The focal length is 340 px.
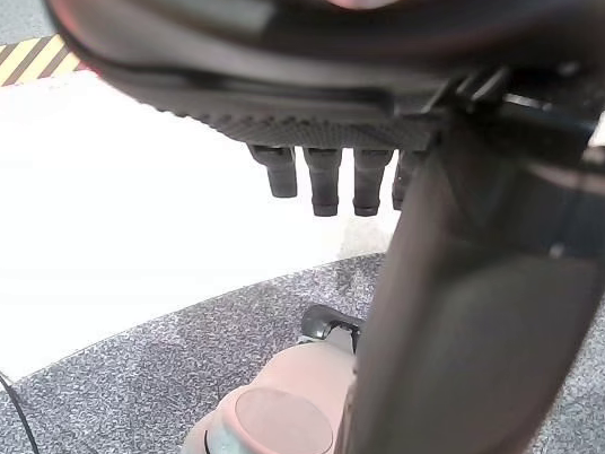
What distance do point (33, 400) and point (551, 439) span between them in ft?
2.471

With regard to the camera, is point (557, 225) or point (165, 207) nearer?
point (557, 225)

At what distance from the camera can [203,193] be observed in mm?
559

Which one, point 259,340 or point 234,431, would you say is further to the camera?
point 259,340

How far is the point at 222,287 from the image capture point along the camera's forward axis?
53.2 centimetres

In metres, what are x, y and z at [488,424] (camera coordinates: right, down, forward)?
(0.035, 0.037, 0.060)

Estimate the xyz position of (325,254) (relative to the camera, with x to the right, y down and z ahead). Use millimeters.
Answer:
(36, 44, 531)

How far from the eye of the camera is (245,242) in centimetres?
54.2

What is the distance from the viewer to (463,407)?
60 mm

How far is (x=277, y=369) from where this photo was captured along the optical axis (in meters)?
0.248

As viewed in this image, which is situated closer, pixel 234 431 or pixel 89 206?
pixel 234 431

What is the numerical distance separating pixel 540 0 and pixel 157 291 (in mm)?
568

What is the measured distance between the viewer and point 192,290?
53.4cm

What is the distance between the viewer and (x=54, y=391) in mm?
517

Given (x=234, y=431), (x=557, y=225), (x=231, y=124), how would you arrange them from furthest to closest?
(x=234, y=431), (x=231, y=124), (x=557, y=225)

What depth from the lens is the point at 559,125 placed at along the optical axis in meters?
0.050

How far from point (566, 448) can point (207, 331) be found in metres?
0.561

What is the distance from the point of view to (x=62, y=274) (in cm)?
54.9

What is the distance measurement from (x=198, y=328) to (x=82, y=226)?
9.40 inches

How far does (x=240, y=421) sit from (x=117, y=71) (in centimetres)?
16.6

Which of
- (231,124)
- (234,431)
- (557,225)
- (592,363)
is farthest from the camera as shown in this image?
(592,363)

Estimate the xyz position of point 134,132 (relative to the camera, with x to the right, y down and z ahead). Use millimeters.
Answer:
(-268, -151, 585)
